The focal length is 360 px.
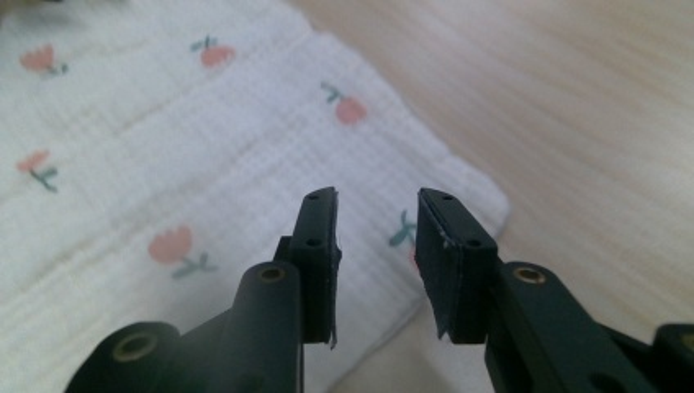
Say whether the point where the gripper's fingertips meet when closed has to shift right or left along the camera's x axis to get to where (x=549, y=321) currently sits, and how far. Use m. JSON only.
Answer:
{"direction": "right", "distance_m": 0.023}

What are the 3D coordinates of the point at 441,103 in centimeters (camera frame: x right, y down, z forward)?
(4.5, -4.4, 16.8)

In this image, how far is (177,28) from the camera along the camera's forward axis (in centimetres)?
20.6

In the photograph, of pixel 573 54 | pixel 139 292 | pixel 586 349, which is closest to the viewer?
pixel 586 349

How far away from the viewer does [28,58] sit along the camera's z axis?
7.81 inches

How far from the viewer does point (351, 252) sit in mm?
134

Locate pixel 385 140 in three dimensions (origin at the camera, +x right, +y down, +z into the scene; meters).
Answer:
(0.017, -0.025, 0.159)

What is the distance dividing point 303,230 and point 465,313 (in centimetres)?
3.9

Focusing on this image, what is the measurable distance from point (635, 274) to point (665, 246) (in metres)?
0.02

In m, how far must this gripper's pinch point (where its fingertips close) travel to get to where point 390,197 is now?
0.03

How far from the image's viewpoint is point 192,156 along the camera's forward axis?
15.9 centimetres

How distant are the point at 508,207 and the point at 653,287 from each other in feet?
0.18

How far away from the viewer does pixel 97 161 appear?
0.526 feet

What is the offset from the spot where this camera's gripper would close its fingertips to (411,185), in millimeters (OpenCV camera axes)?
(18, -11, 35)

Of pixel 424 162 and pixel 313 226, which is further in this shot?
pixel 424 162

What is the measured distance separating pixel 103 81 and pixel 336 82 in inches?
4.86

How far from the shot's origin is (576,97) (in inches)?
6.57

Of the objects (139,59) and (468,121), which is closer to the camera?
(468,121)

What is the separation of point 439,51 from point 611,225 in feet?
0.37

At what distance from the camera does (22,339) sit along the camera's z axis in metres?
0.12

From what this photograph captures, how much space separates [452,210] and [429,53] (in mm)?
126

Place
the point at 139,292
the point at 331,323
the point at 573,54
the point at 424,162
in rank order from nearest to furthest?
the point at 331,323 → the point at 139,292 → the point at 424,162 → the point at 573,54

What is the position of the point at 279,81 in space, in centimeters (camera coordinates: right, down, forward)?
(-3.4, -5.8, 18.1)

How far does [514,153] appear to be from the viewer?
0.15 meters

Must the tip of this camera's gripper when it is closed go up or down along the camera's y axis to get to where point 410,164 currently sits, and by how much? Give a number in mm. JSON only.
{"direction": "up", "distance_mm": 20}

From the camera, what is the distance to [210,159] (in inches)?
6.24

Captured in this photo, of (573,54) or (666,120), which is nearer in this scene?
(666,120)
